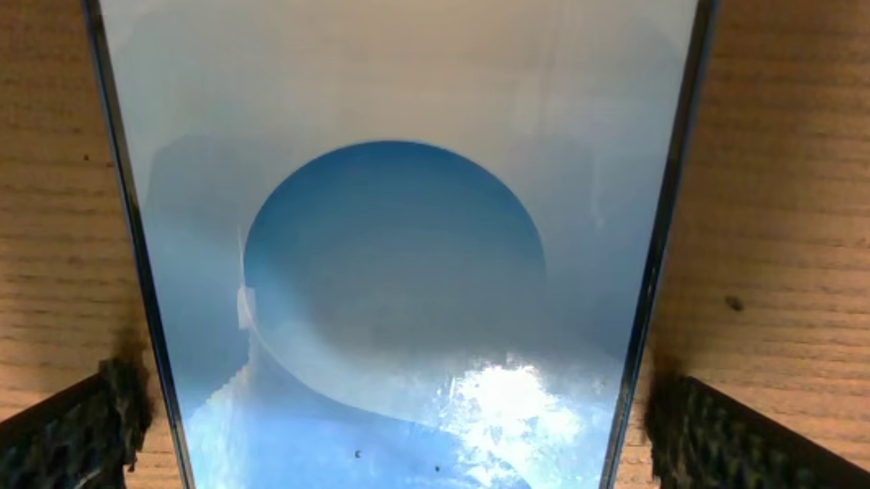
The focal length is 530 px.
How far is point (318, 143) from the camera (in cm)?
6.9
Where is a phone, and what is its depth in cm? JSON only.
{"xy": [399, 92], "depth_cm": 6.6}
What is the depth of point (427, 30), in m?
0.063
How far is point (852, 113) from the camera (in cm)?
7.6
